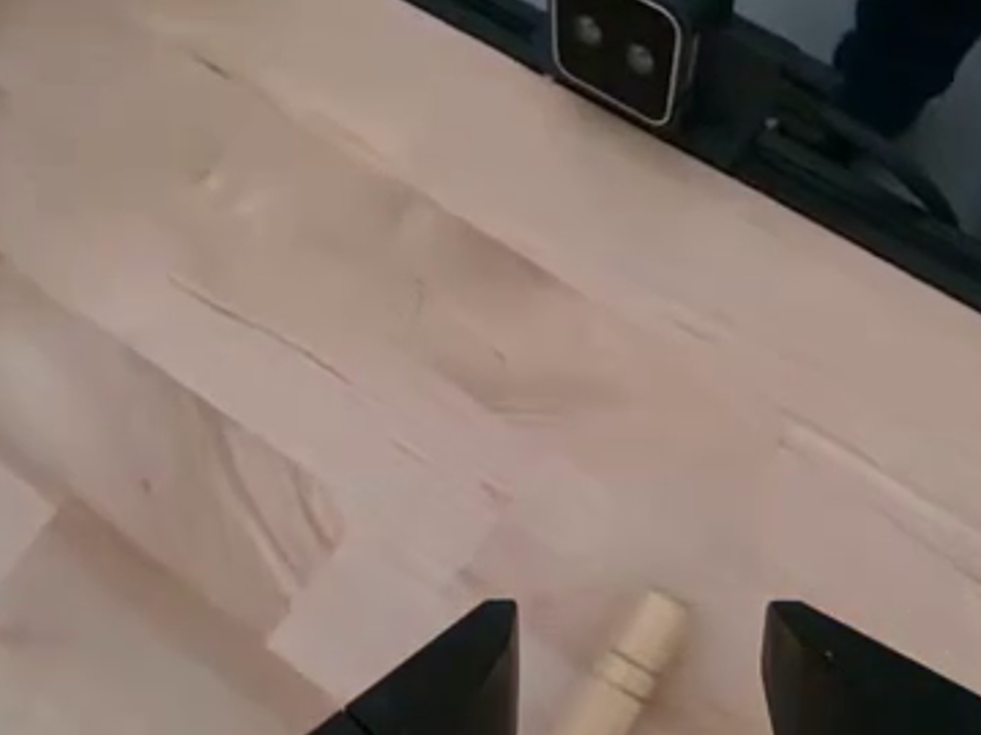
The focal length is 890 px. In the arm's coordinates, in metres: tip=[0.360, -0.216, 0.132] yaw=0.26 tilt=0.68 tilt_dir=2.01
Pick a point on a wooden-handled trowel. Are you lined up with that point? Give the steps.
Wooden-handled trowel: pixel (588, 730)
Where the gripper would land if it went straight down: (681, 725)
Gap right in the image ≈ -0.022 m
Gap up in the image ≈ -0.002 m
Image right, in the arm's axes = (cos(yaw), sin(yaw)) = (cos(0.26), sin(0.26)) = (0.966, 0.257)
Image up, in the arm's axes = (-sin(yaw), cos(yaw)) = (-0.257, 0.966)
Move = gap right · image right + gap up · image up = -0.022 · (0.966, 0.257) + (-0.002) · (-0.257, 0.966) = (-0.021, -0.008) m
New position = tip + move = (0.360, -0.216) + (-0.021, -0.008) = (0.339, -0.224) m
Distance to move = √((-0.021)² + (-0.008)²) = 0.022 m
Lined up (within 0.02 m)? 0.022 ≥ 0.02, so no
